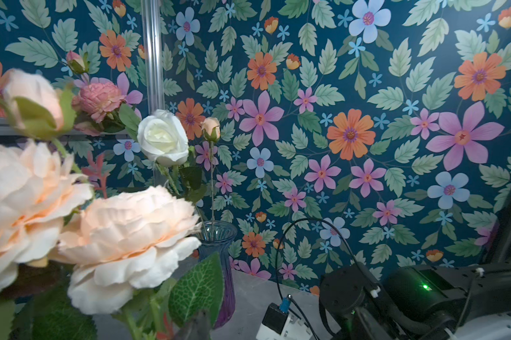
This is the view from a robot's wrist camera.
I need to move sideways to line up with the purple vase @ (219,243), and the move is one hundred twenty-six millimetres left.
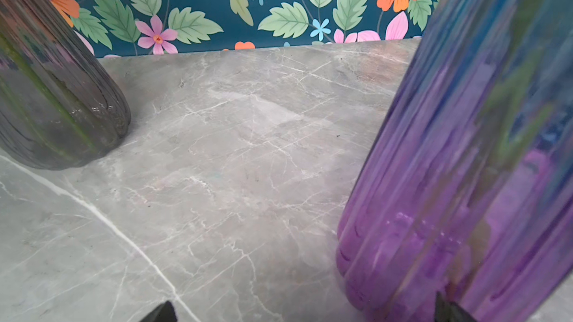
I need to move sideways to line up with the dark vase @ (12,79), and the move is two hundred ten millimetres left.
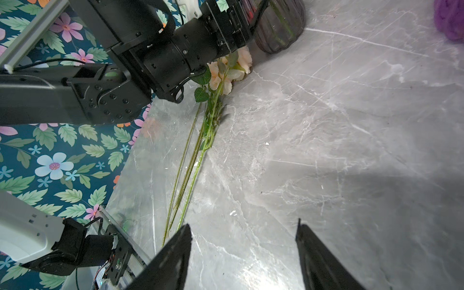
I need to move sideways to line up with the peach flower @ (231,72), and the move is eighteen millimetres left.
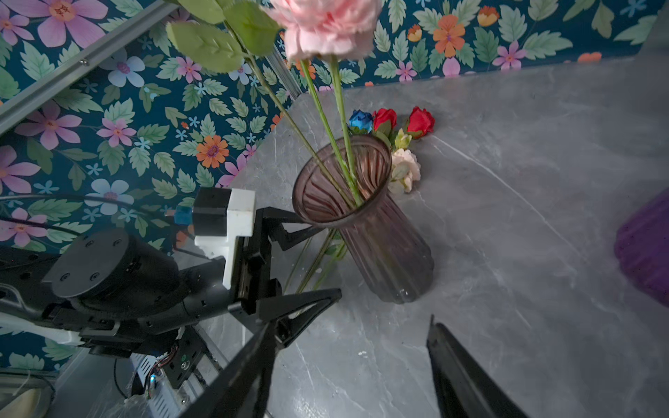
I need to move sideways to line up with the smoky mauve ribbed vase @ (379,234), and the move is thirty-four millimetres right.
